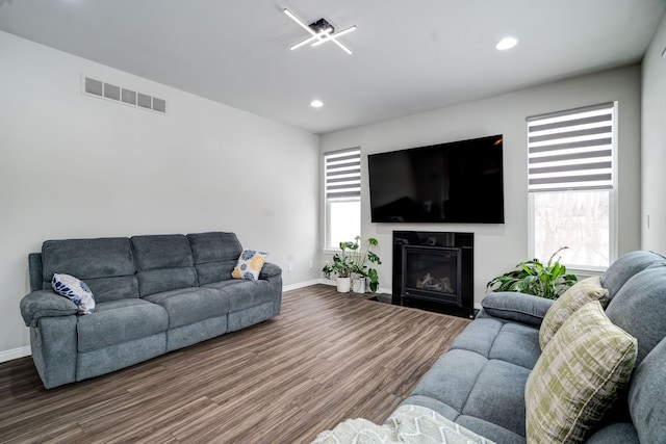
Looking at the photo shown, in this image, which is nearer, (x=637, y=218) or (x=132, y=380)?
(x=132, y=380)

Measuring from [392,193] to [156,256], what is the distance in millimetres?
3259

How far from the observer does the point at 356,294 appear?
199 inches

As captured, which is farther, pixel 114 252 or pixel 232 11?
pixel 114 252

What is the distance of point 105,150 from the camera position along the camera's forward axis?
327cm

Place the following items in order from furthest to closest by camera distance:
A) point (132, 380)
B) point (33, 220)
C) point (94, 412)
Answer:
point (33, 220)
point (132, 380)
point (94, 412)

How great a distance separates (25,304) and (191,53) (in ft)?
8.19

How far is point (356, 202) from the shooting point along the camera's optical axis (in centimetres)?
551

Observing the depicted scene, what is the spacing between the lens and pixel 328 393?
7.22ft

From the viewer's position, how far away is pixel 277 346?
3.00 m

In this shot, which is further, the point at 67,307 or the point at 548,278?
the point at 548,278

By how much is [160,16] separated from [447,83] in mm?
2952

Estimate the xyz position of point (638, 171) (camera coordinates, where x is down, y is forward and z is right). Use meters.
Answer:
(-0.51, 3.14, 3.07)

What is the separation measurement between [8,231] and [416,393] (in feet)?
11.6

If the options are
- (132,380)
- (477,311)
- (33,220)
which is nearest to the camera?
(132,380)

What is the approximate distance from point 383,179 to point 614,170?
8.85 feet

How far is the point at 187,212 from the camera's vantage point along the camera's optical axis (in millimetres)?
3959

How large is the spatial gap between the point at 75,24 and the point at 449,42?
10.4ft

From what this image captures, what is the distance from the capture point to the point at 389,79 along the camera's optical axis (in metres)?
3.55

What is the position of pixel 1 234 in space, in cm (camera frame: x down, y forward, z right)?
(11, 269, -285)

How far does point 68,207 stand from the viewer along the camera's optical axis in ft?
9.95

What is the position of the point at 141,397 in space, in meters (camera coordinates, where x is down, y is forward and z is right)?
(1.21, 2.15, -1.32)

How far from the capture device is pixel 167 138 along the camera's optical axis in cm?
376
